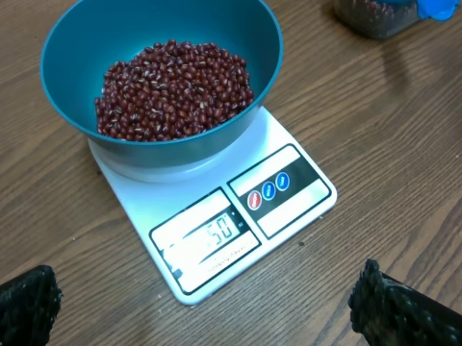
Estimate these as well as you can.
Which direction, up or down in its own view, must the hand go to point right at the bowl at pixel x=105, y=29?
up
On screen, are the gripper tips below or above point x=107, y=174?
Below.
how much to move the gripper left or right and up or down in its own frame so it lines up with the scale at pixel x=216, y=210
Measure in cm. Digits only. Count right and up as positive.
[0.4, -6.1]
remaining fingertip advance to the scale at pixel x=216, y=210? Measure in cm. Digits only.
13.8
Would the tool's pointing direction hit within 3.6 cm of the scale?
No.
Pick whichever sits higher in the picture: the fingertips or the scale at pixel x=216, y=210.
The scale at pixel x=216, y=210.
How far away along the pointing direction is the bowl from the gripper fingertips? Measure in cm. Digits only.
21.7
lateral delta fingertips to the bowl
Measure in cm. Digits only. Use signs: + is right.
-8.9
